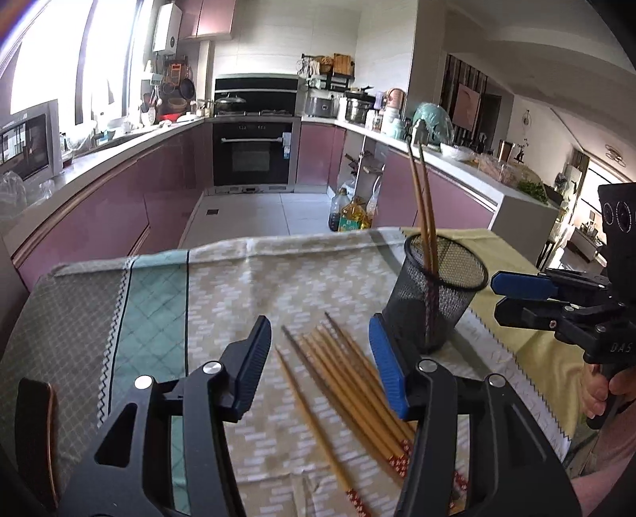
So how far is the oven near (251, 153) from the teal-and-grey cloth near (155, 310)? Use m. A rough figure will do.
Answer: about 2.2 metres
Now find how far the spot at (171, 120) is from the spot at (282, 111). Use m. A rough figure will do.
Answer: about 1.1 metres
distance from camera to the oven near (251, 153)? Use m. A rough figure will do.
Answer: about 2.1 metres
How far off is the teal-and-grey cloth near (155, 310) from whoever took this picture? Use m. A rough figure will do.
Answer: about 0.2 metres
